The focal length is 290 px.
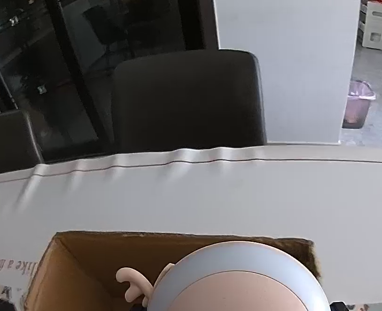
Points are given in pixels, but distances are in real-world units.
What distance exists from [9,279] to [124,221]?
0.802ft

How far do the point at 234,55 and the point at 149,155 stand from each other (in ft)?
0.94

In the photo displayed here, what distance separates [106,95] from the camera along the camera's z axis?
5.269 ft

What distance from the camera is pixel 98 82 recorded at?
5.090 ft

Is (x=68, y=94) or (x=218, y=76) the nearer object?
(x=218, y=76)

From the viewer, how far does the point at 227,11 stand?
1.12 metres

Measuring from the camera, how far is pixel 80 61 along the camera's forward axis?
1.46 metres

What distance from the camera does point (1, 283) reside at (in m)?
0.40

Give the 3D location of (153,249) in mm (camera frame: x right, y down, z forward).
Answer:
(-32, 76, 230)

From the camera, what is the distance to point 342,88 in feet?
4.08

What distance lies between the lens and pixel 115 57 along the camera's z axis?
4.732 feet

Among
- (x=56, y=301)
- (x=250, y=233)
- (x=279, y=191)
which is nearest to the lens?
(x=56, y=301)

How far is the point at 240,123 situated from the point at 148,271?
0.46 m

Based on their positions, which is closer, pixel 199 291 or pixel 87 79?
pixel 199 291

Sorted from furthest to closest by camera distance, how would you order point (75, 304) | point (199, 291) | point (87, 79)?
point (87, 79)
point (75, 304)
point (199, 291)

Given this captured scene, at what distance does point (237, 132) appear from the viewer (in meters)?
0.66

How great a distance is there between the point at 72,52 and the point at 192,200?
1328 millimetres

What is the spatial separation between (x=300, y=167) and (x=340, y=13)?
95.4 centimetres

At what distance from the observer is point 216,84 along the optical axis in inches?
25.39

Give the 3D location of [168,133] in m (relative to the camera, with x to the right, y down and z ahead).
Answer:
(-0.056, -0.054, 0.710)

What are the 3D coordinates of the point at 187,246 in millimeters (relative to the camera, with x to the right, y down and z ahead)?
(-3, 70, 217)

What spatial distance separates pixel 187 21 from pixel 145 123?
0.75m

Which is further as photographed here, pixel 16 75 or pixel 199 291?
pixel 16 75
